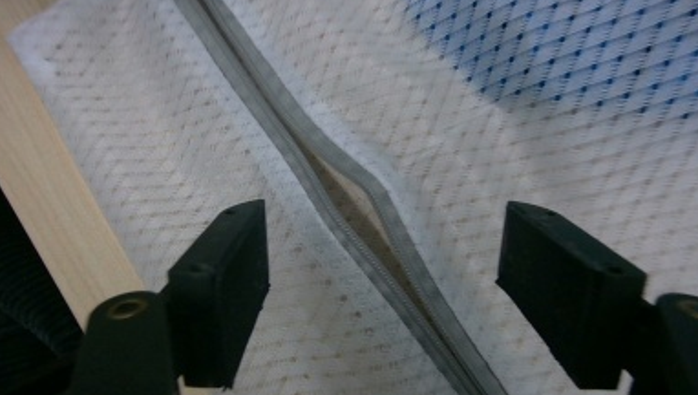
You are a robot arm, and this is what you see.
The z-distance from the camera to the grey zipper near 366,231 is 0.143 m.
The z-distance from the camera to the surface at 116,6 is 0.168 m.
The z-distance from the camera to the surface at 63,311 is 0.146 m.
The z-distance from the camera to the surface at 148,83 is 0.159 m.
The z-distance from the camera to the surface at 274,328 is 0.137 m.
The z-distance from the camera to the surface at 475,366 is 0.132 m.
